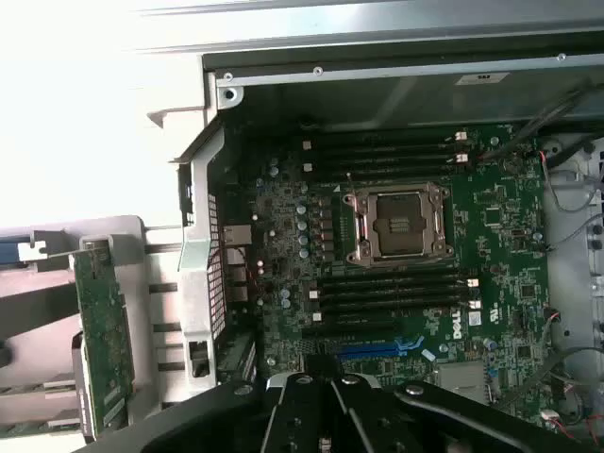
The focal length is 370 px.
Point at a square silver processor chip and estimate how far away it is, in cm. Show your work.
Location: (399, 226)
Edges: (354, 228), (443, 221)
Size in pixels = √((443 - 354)² + (228 - 221)²) = 89 px
True size ≈ 8.5 cm
Depth = focal length · true size / size in pixels = 370 · 8.5 / 89 = 35.3 cm
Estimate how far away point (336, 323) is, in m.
0.353
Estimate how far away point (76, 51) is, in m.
0.370
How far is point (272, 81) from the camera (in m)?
0.207
